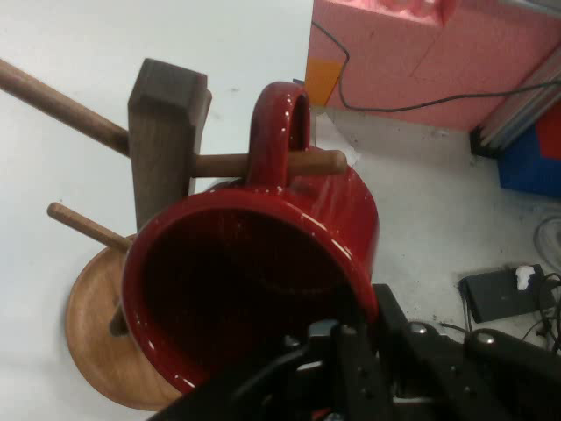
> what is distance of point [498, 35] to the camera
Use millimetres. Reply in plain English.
I'd say 1119 millimeters.
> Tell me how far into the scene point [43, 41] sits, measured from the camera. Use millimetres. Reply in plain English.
Its depth is about 559 millimeters.
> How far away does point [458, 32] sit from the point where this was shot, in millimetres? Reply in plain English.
It's about 1118 millimeters away.
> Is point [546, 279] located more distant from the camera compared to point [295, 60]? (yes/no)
Yes.
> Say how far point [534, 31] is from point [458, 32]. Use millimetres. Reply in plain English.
Around 153 millimeters.
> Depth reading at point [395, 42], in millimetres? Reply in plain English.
Maybe 1153 millimeters.
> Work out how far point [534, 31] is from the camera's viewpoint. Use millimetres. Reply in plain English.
Approximately 1102 millimeters.
